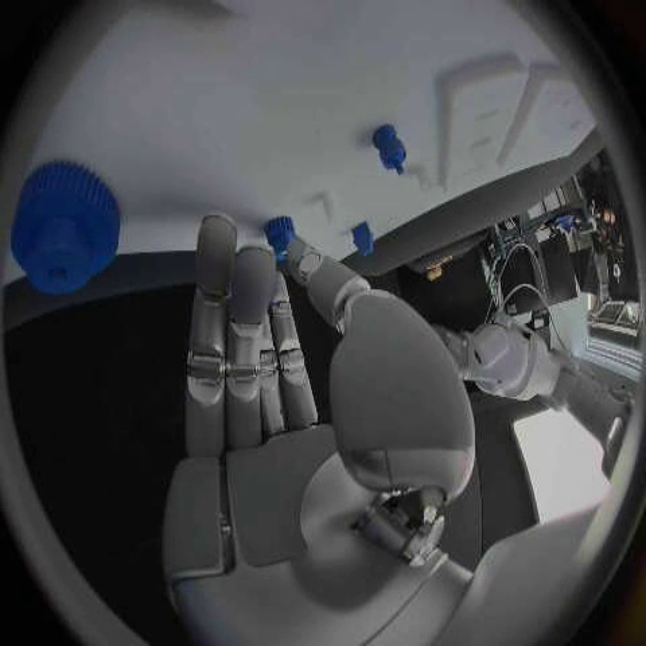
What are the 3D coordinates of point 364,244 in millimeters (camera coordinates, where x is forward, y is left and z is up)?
(174, -47, 63)

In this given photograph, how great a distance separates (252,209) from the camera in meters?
0.101

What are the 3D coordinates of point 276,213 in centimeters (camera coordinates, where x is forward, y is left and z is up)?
(11.4, 2.8, 5.9)

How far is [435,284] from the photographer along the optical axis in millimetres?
2246

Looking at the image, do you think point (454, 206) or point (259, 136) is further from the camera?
point (454, 206)

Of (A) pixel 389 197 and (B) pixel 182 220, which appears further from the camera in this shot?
(A) pixel 389 197

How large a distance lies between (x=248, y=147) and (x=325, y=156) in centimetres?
4.1

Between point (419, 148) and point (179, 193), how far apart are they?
139mm

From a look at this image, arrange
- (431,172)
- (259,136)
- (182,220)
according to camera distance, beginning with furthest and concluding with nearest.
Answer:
(431,172) > (182,220) > (259,136)

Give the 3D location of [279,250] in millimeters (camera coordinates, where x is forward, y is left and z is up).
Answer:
(122, 27, 40)

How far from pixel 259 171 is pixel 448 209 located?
0.865 ft

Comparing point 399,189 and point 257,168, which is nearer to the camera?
point 257,168

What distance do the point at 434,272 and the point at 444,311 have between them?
887mm

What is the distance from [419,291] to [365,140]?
272.8 cm

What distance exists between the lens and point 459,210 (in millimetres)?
218

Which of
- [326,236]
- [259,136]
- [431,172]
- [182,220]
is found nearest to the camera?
[259,136]

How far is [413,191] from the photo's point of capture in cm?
13.9

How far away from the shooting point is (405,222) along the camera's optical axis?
0.209 meters

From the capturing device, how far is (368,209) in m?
0.151

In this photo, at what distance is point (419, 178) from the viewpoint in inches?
4.43

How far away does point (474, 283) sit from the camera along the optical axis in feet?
6.217

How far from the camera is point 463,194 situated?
0.536 ft

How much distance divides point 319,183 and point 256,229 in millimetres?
52
